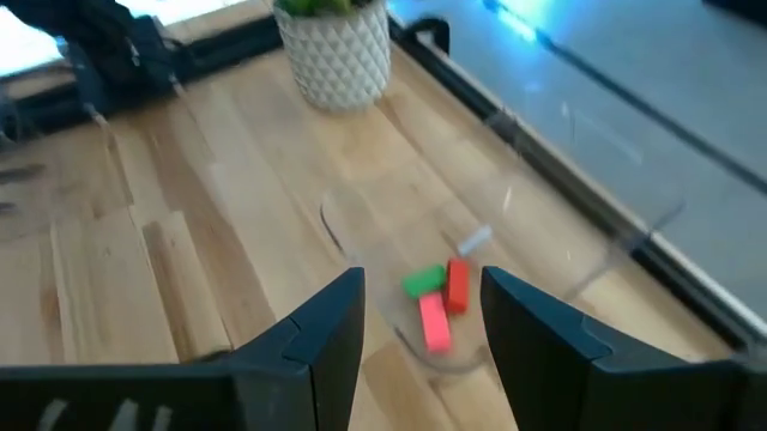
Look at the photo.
Prompt: How far are the fingers' ends from the pink eraser at (429,301) (cm)?
Response: 25.7 cm

